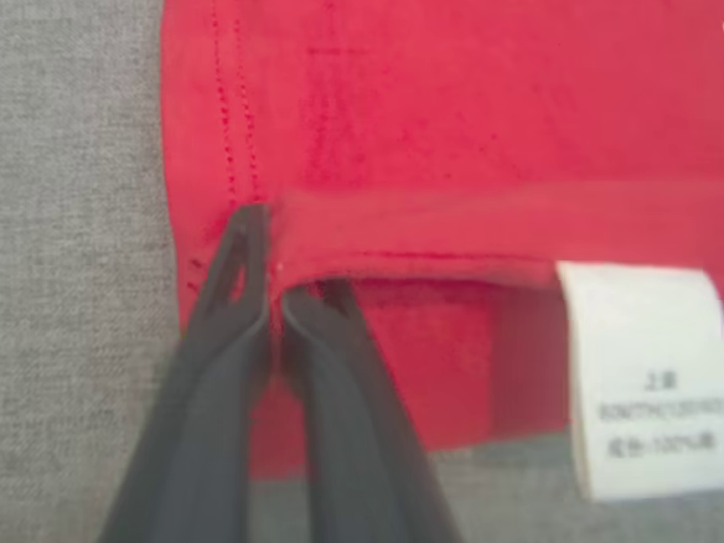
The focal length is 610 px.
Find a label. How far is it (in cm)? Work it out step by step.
Position in the image: (652, 403)
Endpoints: (641, 266), (659, 496)
Size in the image = √((659 − 641)² + (496 − 266)²) = 231 px
Real size ≈ 3.3 cm
Depth = focal length × real size / size in the image = 610 × 3.3 / 231 = 8.7 cm
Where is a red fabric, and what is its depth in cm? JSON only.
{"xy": [454, 75], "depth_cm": 14.2}
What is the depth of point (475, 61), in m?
0.143
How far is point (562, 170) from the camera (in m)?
0.134
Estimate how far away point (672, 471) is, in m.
0.087
